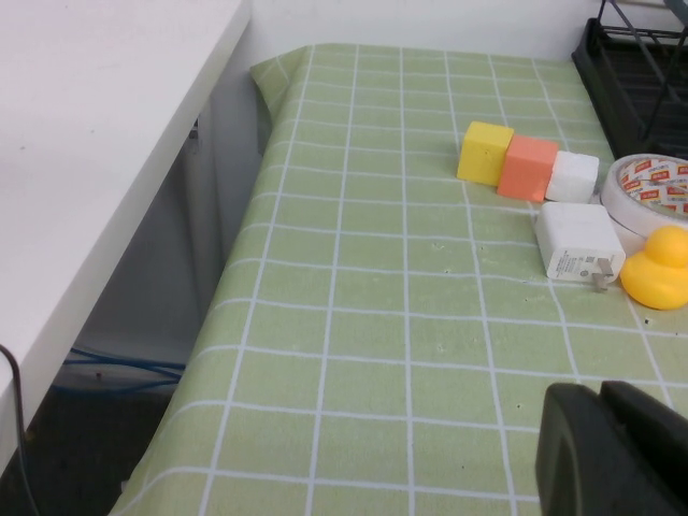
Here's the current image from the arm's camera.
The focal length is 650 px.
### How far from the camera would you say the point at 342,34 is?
Looks like 0.741 meters.

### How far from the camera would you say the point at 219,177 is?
Looks like 0.872 meters.

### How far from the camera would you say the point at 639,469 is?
Looks like 0.082 meters.

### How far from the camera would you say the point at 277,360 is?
Looks like 0.368 meters.

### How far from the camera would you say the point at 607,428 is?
Looks like 0.093 meters.

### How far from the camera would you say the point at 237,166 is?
Looks like 0.861 meters.

